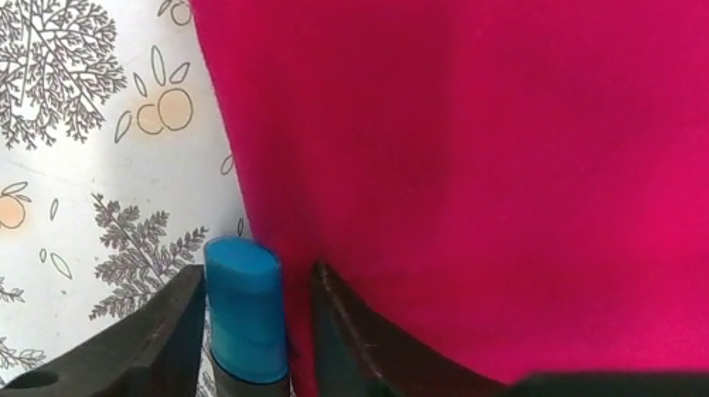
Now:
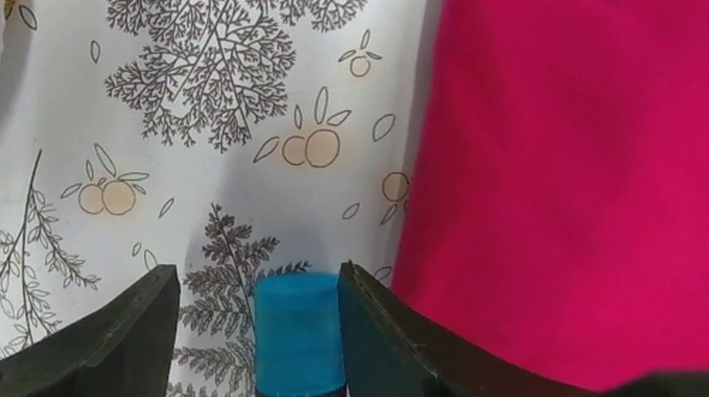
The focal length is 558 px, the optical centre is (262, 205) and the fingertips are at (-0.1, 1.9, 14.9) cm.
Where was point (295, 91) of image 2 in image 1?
[127, 60]
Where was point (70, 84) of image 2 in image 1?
out of view
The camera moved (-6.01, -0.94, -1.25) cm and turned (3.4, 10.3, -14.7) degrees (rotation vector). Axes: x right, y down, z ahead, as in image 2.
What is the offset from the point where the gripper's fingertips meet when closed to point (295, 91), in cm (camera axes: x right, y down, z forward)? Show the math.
Same point in image 1: (127, 60)
Lens distortion: small
Without the rotation = (127, 60) rotated by (-3.4, -10.3, 14.7) degrees = (59, 44)
Shift in x = 59 - 295 = -236 px
Pixels from centre = 59 - 262 = -203 px
Depth = (focal length × move right - pixels from centre × move ahead) / shift = (558 × (-6.01) - (-203) × (-1.25)) / (-236) = (-3353.58 - 253.75) / (-236) = -3607.33 / (-236) = 15.3 cm
Right of the camera = (x - centre x) × depth / focal length = (295 - 262) × 15.3 / 558 = 0.9 cm
Down from the camera = (y - centre y) × depth / focal length = (91 - 205) × 15.3 / 558 = -3.1 cm
Offset = (right, down, depth) - fingertips = (0.9, -3.1, 15.3) - (-0.1, 1.9, 14.9) = (1.0, -5.0, 0.4) cm
If I closed now, would that point be between the fingertips? no
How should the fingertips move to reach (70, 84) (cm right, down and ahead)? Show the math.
Same point in image 1: out of view, so can't triangulate
Estimated depth ≈ 15.2 cm
Right of the camera = (x - centre x) × depth / focal length = (70 - 262) × 15.2 / 558 = -5.2 cm
Down from the camera = (y - centre y) × depth / focal length = (84 - 205) × 15.2 / 558 = -3.3 cm
Offset = (right, down, depth) - fingertips = (-5.2, -3.3, 15.2) - (-0.1, 1.9, 14.9) = (-5.1, -5.2, 0.3) cm
If I closed now, would that point be between the fingertips? no
